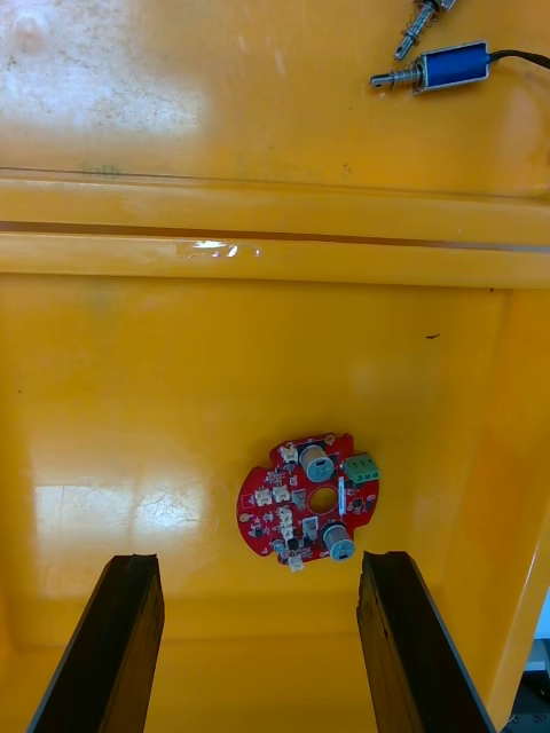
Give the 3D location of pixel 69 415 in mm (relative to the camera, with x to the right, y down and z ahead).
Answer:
(-109, 33, 251)

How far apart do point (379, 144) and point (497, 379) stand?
0.148 metres

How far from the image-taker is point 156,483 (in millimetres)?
271

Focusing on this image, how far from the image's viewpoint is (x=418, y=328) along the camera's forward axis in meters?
0.251

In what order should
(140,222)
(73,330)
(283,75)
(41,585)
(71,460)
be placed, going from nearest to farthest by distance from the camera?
1. (140,222)
2. (283,75)
3. (73,330)
4. (71,460)
5. (41,585)

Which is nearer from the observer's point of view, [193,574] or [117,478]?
[117,478]

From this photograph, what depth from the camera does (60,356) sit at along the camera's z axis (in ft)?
0.787

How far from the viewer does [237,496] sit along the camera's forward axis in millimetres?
279

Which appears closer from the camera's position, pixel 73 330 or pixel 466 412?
pixel 73 330

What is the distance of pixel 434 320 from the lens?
0.251 m

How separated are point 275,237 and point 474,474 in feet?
0.670

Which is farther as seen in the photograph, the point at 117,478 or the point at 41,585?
the point at 41,585

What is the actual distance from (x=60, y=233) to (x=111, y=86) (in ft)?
0.259

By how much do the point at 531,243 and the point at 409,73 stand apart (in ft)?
0.313

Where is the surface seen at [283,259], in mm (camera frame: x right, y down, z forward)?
(8, -39, 184)

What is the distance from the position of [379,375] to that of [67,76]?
0.704 feet

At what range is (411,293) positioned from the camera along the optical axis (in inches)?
9.62

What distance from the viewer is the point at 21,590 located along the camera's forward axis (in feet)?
0.950

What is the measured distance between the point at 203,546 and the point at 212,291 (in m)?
0.166

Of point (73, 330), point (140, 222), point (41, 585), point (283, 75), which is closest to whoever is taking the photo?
point (140, 222)

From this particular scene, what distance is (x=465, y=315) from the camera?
25.1 cm

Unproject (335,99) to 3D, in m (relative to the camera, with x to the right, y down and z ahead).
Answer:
(0.033, -0.121, 0.210)

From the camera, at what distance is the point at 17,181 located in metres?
0.166
